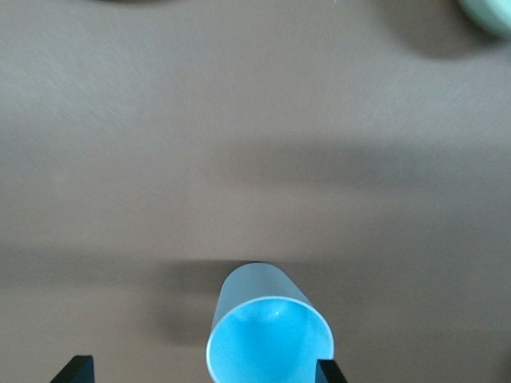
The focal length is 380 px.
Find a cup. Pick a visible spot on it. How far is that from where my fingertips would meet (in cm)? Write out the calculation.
Where the fingertips would meet: at (205, 378), depth ~ 16.4 cm
Cup: at (270, 336), depth ~ 29.4 cm
Forward = object depth - fingertip depth = 29.4 - 16.4 = 13.0 cm
Right of the fingertips ~ 4.2 cm
Down from the fingertips ~ 1.6 cm
Distance = sqrt(forward**2 + right**2 + down**2) = sqrt(13.0**2 + 4.2**2 + 1.6**2) = 13.8 cm
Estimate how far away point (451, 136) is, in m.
0.273
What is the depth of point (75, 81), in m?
0.255
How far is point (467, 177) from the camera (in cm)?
28.3
